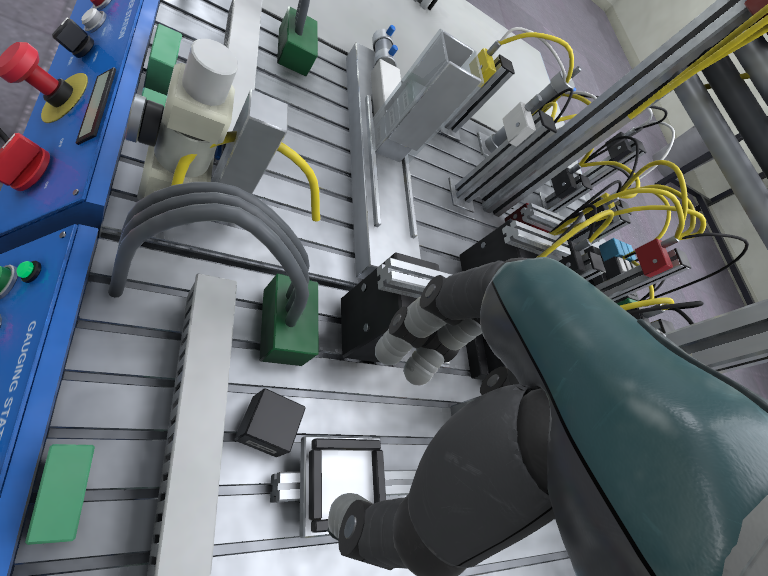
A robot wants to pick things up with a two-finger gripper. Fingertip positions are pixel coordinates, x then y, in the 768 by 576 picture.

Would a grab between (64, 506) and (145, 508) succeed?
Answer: No

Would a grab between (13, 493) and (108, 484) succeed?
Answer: Yes

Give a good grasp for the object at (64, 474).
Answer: [[14, 496], [104, 495]]

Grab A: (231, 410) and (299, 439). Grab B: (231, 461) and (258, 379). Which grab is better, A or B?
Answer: B

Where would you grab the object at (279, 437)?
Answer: [[256, 470], [275, 384]]

